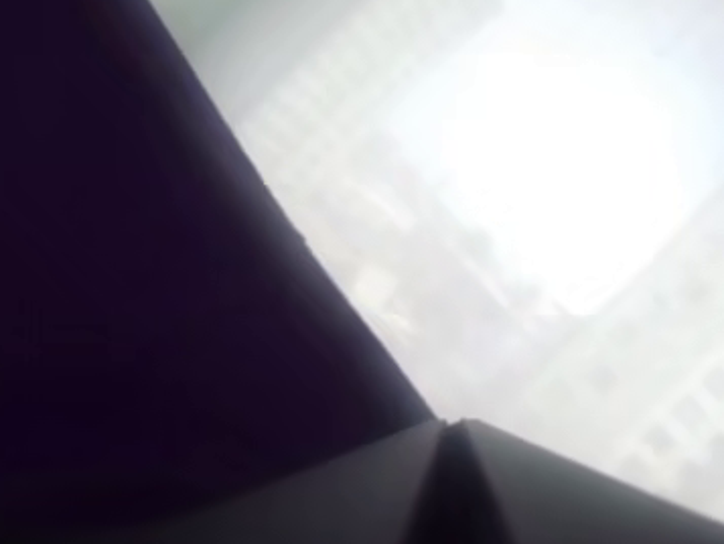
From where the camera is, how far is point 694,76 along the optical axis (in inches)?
26.37

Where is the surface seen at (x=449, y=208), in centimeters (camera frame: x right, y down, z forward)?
(9.5, -7.0, 75.8)

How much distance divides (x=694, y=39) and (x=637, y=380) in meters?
0.38

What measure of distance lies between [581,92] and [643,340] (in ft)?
0.91

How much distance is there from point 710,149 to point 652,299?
0.574 feet

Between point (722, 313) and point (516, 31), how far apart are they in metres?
0.38

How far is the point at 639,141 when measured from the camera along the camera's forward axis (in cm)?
69.1

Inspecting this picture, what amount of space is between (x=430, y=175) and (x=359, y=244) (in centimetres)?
11.3

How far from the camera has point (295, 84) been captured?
0.82 m

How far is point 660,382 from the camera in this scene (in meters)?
0.68

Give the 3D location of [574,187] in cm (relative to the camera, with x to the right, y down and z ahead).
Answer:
(22.5, -9.0, 71.4)

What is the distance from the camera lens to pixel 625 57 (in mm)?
693

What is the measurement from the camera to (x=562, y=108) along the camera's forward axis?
71.6 centimetres

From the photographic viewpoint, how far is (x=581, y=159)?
711 millimetres

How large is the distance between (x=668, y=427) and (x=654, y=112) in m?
0.34

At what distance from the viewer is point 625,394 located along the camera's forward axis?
0.69 m

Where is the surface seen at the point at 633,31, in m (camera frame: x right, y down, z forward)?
(0.292, -0.265, 0.690)

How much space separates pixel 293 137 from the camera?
0.82 m
